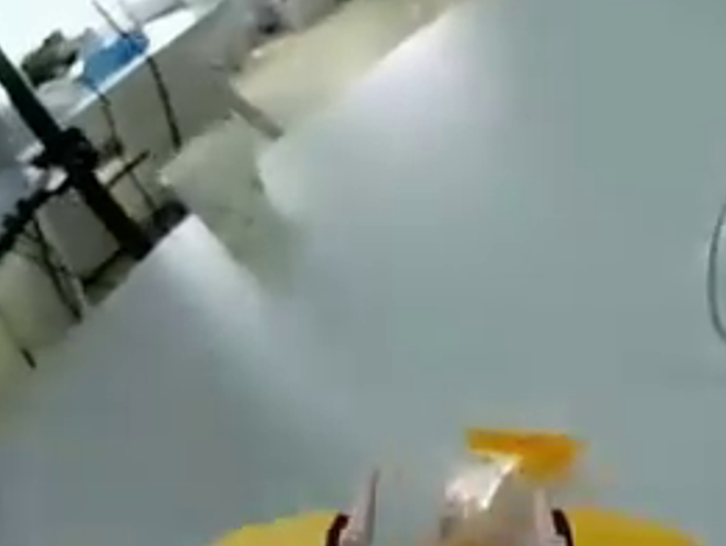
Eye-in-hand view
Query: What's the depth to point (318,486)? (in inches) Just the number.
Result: 10.4
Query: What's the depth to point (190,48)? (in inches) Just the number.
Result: 78.0
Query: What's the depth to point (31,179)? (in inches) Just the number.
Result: 22.7
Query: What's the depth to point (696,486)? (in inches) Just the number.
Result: 7.0
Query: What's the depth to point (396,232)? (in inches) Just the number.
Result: 14.8
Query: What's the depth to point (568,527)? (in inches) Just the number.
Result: 3.8
